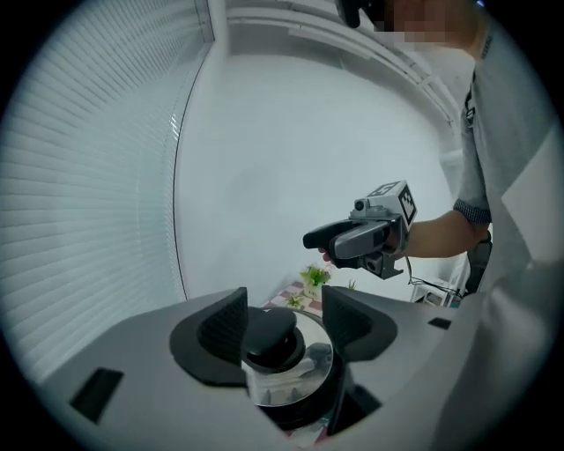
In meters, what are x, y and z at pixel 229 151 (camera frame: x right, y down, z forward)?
(-0.317, -0.427, 0.709)

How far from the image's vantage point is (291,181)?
77.7 centimetres

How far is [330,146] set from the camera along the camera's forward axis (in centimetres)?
80.1

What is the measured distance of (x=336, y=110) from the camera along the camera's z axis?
2.592 ft

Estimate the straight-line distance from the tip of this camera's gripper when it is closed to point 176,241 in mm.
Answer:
555

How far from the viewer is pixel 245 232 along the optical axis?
0.760 meters

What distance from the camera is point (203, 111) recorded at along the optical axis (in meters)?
0.533

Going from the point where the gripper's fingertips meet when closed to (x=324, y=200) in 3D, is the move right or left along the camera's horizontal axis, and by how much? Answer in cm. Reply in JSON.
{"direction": "right", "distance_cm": 25.9}

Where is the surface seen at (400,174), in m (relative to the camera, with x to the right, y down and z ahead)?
(1.033, -0.424, 0.900)

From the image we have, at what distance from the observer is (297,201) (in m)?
0.790

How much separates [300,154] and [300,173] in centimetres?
12.9

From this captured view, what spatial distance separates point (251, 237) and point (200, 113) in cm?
75.3

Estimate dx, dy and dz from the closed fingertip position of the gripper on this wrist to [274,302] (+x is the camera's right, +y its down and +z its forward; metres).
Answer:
(-0.049, 0.351, 0.505)

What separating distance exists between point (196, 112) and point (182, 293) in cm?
86.2

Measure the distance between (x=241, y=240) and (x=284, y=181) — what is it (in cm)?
43.9

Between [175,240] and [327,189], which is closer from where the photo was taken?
[175,240]

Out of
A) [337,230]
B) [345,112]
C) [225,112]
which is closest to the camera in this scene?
[337,230]

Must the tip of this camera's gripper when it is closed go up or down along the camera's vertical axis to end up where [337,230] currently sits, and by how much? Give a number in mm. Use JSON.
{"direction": "up", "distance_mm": 40}

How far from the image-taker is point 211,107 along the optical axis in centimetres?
59.6

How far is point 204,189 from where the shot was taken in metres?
0.669

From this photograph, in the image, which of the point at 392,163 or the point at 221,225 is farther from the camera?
the point at 392,163

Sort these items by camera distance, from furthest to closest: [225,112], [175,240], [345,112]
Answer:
[345,112]
[225,112]
[175,240]

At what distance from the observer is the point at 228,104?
67.1cm

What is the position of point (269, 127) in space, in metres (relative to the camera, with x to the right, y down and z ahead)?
(-0.084, -0.608, 0.732)

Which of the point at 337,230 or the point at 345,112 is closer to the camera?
the point at 337,230

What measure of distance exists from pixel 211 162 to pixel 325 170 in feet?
2.339

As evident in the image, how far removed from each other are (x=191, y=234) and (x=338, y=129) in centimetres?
113.5
